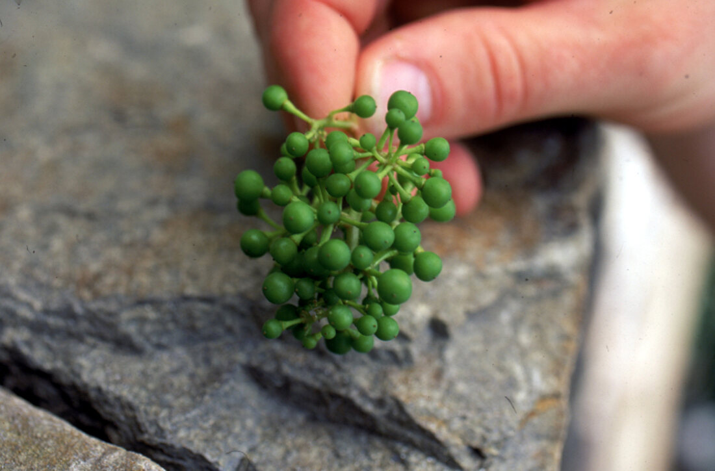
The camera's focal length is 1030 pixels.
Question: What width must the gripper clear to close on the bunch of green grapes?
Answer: The real width of the bunch of green grapes is roughly 5 centimetres.

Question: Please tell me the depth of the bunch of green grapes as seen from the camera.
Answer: Looking through the camera, the bunch of green grapes is about 22 centimetres away.

